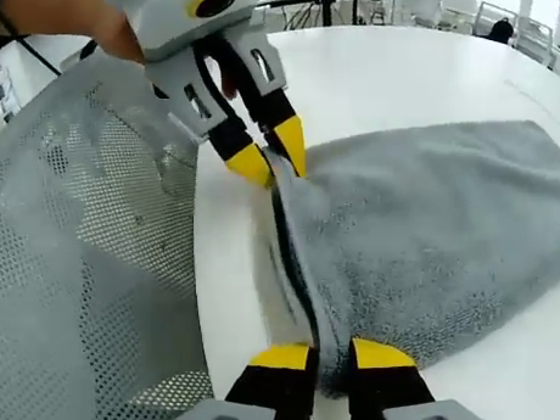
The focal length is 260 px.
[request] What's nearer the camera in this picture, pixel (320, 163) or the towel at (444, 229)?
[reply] the towel at (444, 229)
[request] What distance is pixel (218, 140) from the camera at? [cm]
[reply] Close to 15.9 centimeters.
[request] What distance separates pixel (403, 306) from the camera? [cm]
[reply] Its depth is about 12.5 centimeters.
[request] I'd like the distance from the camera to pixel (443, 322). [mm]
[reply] Estimated at 113 millimeters.
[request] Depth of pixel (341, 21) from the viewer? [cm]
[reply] The camera is 177.7 centimeters from pixel (341, 21).
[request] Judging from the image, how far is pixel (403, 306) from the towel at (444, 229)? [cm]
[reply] Somewhere around 6.5 centimeters.
